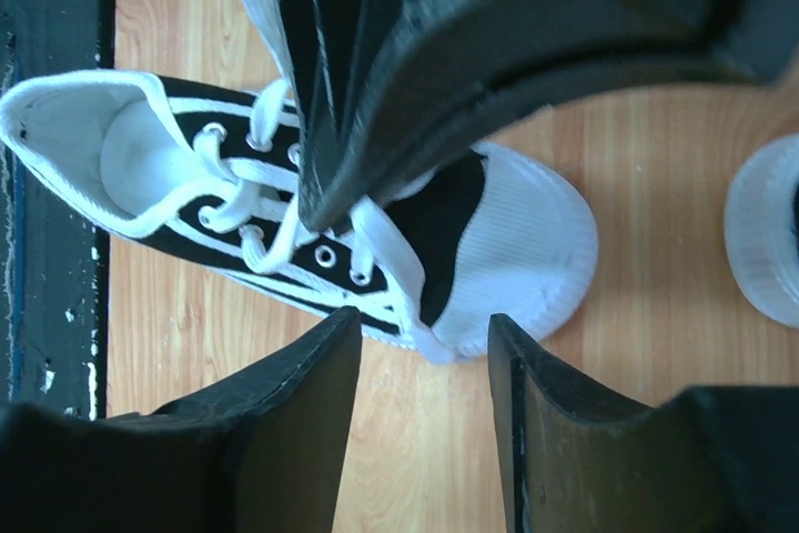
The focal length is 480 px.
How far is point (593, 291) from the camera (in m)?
0.21
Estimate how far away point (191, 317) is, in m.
0.27
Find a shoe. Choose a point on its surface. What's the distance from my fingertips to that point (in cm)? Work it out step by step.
Where the fingertips would meet: at (422, 321), depth ≈ 14.9 cm
Shoe: at (163, 154), depth ≈ 22.9 cm
Ahead = object depth - fingertip depth = 22.9 - 14.9 = 8.0 cm
Right of the fingertips ≈ -12.9 cm
Down from the fingertips ≈ -7.1 cm
Total distance = sqrt(ahead^2 + right^2 + down^2) = sqrt(8.0^2 + (-12.9)^2 + (-7.1)^2) = 16.8 cm
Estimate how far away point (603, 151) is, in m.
0.21
